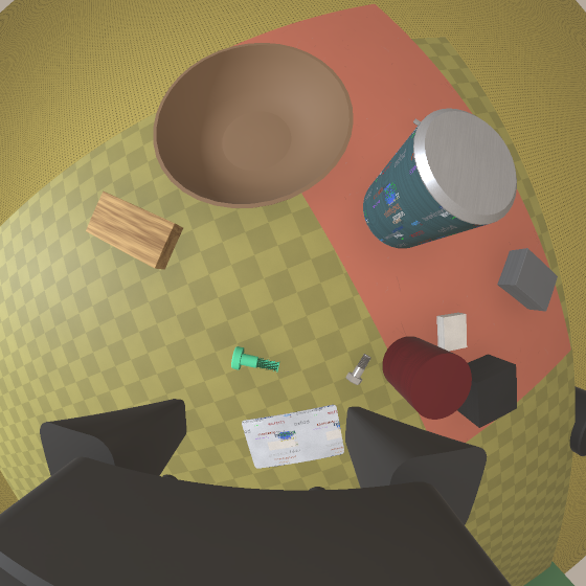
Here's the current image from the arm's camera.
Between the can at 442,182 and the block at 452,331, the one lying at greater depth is the block.
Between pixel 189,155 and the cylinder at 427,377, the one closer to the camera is the cylinder at 427,377.
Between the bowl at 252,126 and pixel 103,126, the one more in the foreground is the bowl at 252,126.
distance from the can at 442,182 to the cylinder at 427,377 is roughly 12 cm
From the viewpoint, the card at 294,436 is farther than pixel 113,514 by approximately 21 cm.
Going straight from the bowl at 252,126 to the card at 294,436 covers 28 cm.
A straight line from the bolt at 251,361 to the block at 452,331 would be 17 cm long.
